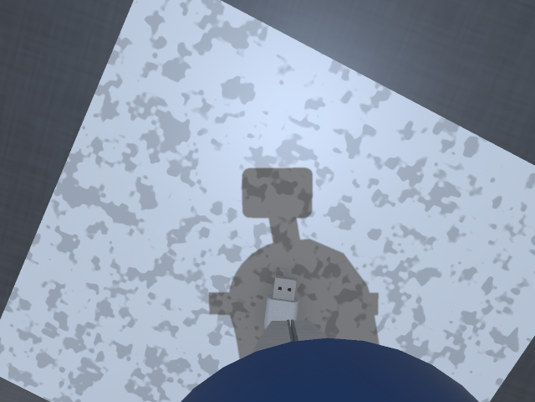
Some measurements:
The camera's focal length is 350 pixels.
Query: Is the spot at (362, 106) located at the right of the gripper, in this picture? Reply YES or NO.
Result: YES
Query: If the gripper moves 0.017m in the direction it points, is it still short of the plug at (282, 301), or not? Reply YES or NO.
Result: YES
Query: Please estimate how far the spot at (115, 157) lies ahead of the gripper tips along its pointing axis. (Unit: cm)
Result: 3.6cm
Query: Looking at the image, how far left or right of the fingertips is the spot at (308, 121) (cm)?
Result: 1.2cm right
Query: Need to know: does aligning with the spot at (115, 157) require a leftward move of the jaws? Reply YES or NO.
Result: YES
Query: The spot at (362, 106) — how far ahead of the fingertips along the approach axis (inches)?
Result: 1.0in
